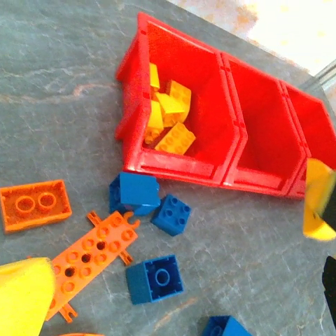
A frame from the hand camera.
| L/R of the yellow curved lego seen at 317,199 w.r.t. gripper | Right. |
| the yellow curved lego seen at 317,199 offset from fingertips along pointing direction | 10.2 centimeters. |
